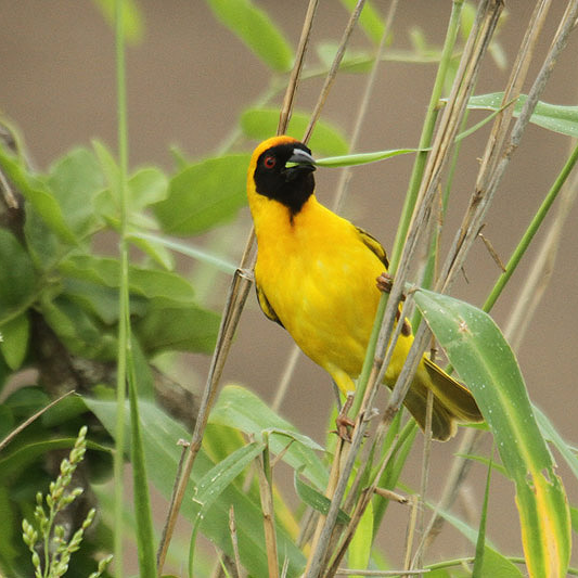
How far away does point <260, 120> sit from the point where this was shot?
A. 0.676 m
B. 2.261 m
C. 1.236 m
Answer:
A
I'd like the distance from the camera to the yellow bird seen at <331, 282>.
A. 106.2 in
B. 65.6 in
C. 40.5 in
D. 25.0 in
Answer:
D
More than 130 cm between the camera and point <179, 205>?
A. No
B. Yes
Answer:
A
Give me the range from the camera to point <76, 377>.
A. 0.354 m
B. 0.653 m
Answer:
B
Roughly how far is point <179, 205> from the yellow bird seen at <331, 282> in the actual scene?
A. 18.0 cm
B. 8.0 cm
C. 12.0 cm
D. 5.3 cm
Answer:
B
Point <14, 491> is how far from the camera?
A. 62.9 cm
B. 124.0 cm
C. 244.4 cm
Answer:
A
